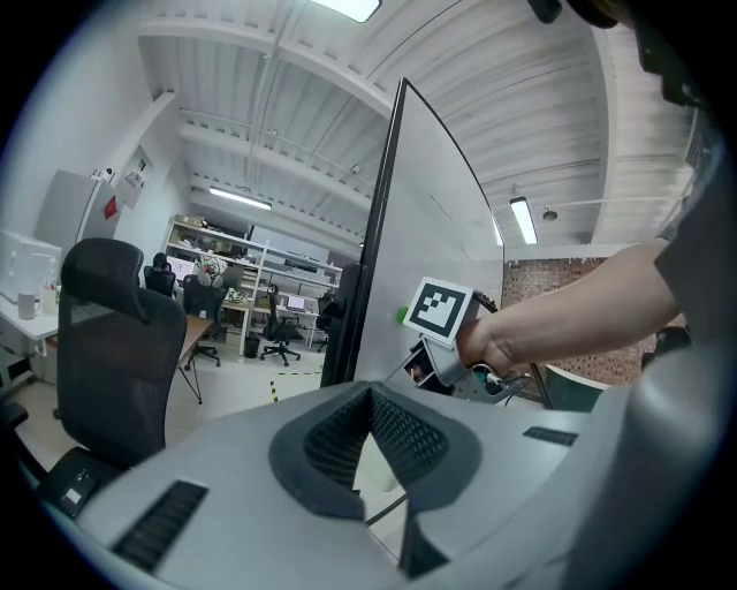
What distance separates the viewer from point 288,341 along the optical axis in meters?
2.860

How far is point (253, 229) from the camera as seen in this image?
4229mm

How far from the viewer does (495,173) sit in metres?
1.763

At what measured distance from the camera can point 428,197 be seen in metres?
0.362

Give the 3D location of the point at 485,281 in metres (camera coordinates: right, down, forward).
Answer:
(0.538, -0.058, 0.720)

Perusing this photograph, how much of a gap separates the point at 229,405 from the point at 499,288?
2.540m

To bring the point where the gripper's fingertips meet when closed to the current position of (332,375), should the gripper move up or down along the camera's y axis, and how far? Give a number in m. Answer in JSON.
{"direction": "down", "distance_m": 0.059}

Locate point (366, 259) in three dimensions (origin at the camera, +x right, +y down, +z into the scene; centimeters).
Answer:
(-0.4, -5.1, 25.5)

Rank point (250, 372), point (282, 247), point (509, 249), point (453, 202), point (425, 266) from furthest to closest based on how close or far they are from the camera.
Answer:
point (282, 247), point (509, 249), point (250, 372), point (453, 202), point (425, 266)

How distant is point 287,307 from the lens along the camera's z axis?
3.480 meters

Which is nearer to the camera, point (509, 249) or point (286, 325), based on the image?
point (286, 325)

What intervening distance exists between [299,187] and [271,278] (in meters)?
2.400

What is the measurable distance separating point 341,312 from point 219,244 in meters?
4.441

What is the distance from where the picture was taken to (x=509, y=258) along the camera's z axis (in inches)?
126.99

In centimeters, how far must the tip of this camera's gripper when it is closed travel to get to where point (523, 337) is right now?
15.9

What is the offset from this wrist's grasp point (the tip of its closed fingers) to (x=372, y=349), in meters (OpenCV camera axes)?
(-0.003, 0.036, 0.160)

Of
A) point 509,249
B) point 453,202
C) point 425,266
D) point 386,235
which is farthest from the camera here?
point 509,249

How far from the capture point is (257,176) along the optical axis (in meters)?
2.629

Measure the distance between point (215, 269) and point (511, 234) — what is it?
16.816 feet

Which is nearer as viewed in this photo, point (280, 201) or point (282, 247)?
point (280, 201)

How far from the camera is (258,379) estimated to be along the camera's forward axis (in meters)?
1.899

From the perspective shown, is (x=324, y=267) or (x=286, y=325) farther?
(x=324, y=267)

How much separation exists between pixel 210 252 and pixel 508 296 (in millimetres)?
6318

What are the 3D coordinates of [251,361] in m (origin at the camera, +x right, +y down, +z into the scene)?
(-1.837, 1.048, 2.306)

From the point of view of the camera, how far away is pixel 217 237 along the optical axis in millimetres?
2989

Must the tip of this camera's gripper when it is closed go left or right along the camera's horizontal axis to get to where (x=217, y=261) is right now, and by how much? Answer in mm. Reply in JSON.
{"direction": "left", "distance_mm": 1783}

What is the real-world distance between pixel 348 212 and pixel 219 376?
385.3 centimetres
